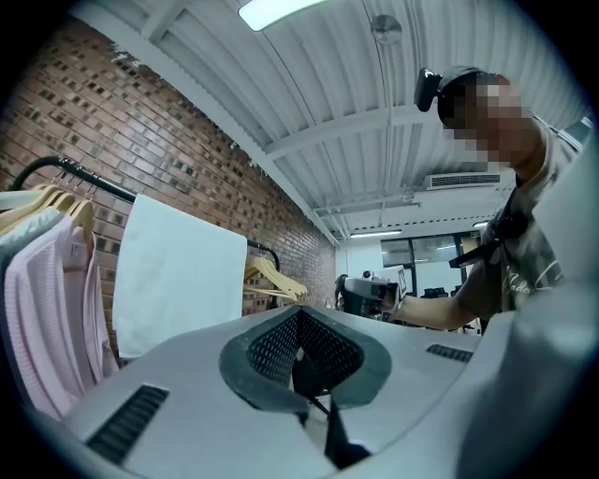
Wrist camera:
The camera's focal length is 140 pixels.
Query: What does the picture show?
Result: A wide-angle view over a grey robot body shows clothes and a white cloth on a rack by a brick wall, with a person wearing head-mounted gear on the right.
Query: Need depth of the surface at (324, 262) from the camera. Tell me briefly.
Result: Maybe 3.106 m.
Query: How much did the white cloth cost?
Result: The photo can't show what the cloth cost.
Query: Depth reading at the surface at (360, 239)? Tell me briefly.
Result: Maybe 3.886 m.
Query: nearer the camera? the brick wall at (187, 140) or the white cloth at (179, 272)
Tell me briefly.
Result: I'd say the white cloth.
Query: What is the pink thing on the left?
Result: A piece of clothing on a hanger
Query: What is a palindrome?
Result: A palindrome is a word or phrase that reads the same forwards and backwards.
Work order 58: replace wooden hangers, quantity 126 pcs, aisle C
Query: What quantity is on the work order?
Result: 126 pcs
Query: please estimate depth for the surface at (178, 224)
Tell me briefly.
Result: About 0.334 m from the camera.
